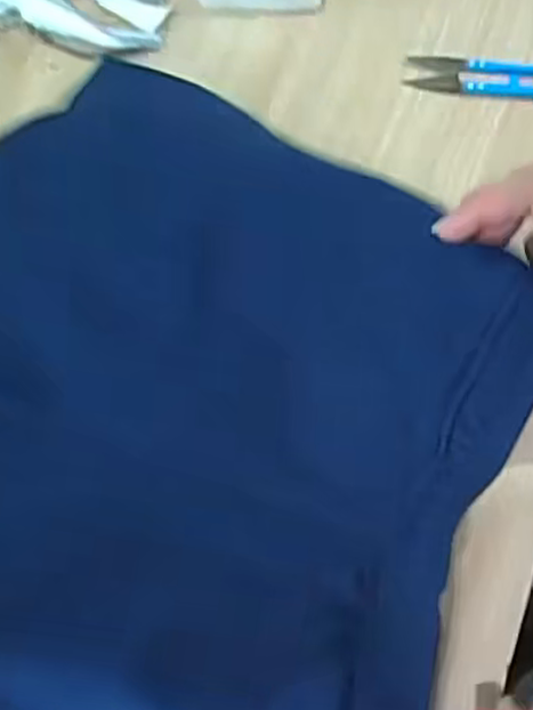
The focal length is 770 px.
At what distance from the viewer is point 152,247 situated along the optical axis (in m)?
0.453

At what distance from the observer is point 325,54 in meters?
0.574

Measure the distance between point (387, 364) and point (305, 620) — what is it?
0.139 m

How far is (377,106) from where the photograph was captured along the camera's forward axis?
553 mm

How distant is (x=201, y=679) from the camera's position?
361 millimetres

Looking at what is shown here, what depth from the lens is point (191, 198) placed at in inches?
18.13

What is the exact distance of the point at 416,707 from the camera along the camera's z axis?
35.5cm

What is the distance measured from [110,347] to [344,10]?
0.323 m

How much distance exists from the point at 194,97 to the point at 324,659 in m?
0.350

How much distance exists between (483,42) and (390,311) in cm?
25.8

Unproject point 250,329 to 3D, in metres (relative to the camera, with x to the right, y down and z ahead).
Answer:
(-0.006, -0.012, 0.430)

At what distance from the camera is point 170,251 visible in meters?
0.450

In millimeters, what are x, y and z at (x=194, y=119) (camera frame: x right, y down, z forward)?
(-40, -140, 494)

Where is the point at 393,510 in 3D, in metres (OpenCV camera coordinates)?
(0.067, 0.082, 0.386)

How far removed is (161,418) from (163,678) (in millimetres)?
130

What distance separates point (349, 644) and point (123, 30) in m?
0.458

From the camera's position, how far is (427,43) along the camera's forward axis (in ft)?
1.839

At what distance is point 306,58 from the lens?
577 millimetres
